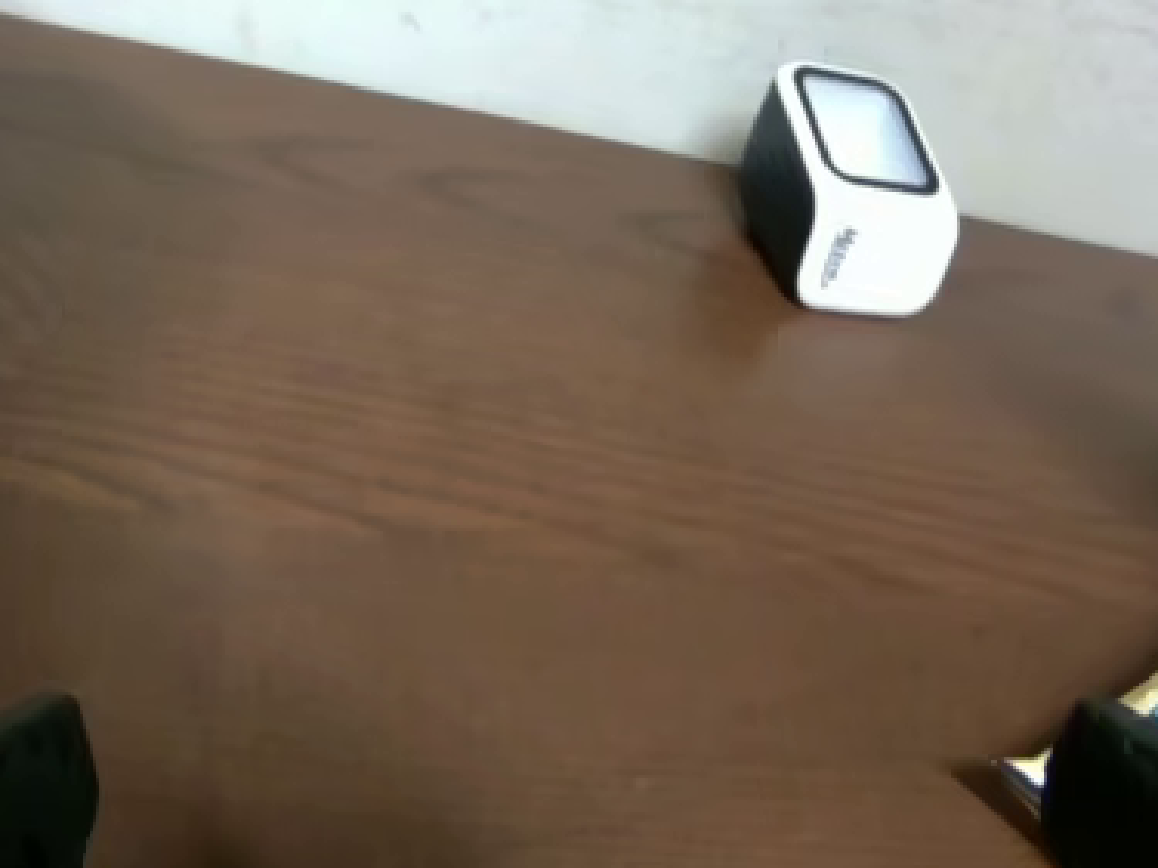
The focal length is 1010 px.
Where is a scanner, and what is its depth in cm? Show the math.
Position in the image: (850, 189)
Endpoints: (739, 189), (949, 189)
Size in pixels = 949 - 739 = 210 px
Real size ≈ 11.0 cm
Depth = focal length * real size / size in pixels = 1010 * 11.0 / 210 = 52.9 cm
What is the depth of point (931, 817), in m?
0.294
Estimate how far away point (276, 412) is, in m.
0.350
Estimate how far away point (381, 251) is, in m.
0.448
